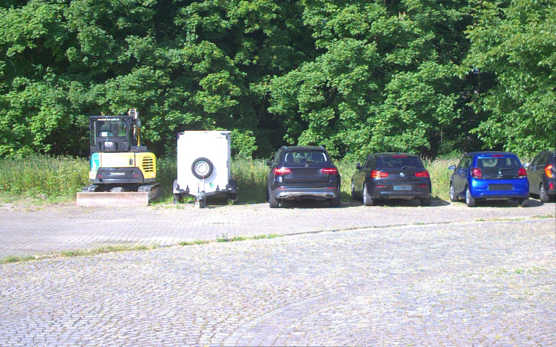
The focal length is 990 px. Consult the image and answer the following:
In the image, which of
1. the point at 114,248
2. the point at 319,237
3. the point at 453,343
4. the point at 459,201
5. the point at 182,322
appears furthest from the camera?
the point at 459,201

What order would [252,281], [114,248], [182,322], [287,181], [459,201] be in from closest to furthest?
[182,322] → [252,281] → [114,248] → [287,181] → [459,201]

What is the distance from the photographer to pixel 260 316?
9354mm

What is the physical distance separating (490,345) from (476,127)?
39.3 metres

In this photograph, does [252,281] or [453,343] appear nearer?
[453,343]

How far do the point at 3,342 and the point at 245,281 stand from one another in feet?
13.3

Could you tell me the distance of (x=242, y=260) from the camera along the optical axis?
1390 cm

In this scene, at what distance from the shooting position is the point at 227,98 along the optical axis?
38403 mm

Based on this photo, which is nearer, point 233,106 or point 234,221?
point 234,221

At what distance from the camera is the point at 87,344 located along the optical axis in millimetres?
7977

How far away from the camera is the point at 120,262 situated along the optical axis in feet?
46.7

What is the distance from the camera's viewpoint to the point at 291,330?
28.5 feet

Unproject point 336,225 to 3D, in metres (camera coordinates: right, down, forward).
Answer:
(1.27, 1.16, 20.95)

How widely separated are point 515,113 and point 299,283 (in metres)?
28.9

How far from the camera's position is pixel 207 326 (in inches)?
347

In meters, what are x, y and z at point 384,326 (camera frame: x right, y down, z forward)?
(0.94, 1.35, 8.63)

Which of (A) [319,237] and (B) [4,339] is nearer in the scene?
(B) [4,339]

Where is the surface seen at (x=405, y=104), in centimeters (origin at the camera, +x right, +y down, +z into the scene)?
(546, -275, 4196)

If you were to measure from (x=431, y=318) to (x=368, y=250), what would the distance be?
6.23 meters

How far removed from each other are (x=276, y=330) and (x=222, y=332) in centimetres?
47

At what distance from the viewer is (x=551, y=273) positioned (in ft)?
40.1

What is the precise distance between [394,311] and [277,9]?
30.4 metres

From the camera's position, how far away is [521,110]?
1516 inches
